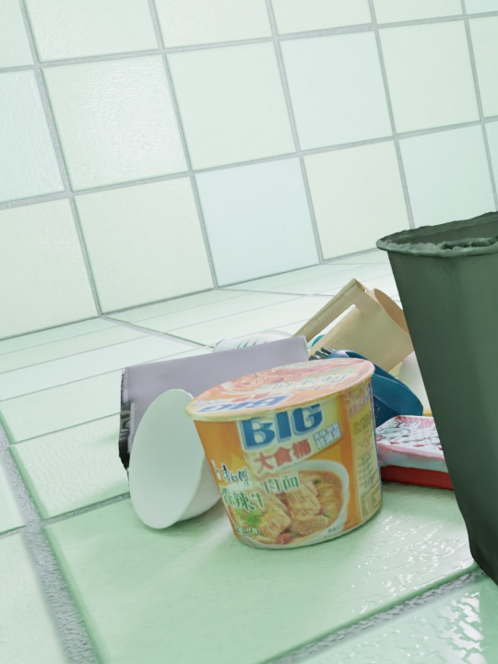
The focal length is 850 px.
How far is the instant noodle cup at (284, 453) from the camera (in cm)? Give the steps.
Edge pixels: (186, 413), (372, 413)
Actual size ≈ 14.6 cm
Apparent size = 372 - 186 = 186 px
Depth = focal length * actual size / apparent size = 850 * 14.6 / 186 = 66.7 cm
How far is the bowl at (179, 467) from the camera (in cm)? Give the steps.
Edge pixels: (158, 396), (190, 518)
Actual size ≈ 11.1 cm
Apparent size = sqrt((190 - 158)^2 + (518 - 396)^2) = 126 px
Depth = focal length * actual size / apparent size = 850 * 11.1 / 126 = 74.9 cm
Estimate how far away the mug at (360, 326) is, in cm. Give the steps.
Edge pixels: (328, 301), (399, 372)
Actual size ≈ 11.3 cm
Apparent size = sqrt((399 - 328)^2 + (372 - 301)^2) = 100 px
Depth = focal length * actual size / apparent size = 850 * 11.3 / 100 = 96.0 cm
